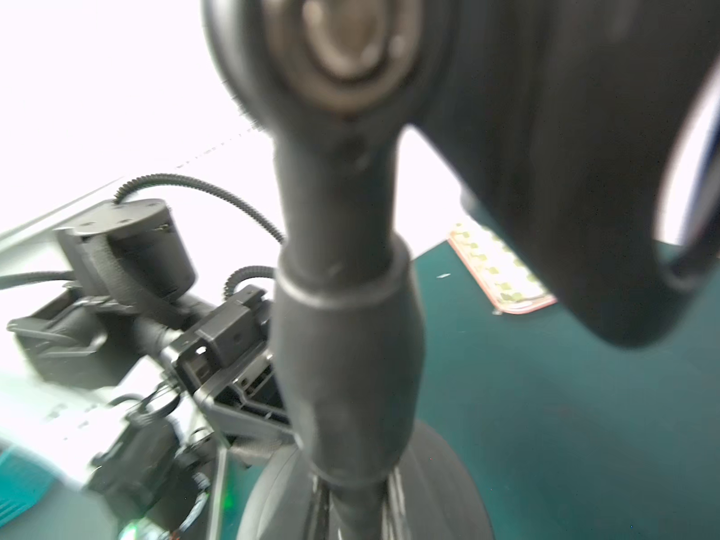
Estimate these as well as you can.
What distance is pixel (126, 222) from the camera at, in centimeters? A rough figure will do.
The depth is 19cm.
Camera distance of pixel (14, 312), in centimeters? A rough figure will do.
Close to 22cm.
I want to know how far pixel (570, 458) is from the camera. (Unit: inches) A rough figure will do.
Roughly 12in.
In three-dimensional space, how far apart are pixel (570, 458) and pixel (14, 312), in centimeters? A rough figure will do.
roughly 50cm
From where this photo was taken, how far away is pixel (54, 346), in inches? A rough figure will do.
Somewhere near 8in.
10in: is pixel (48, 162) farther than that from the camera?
Yes
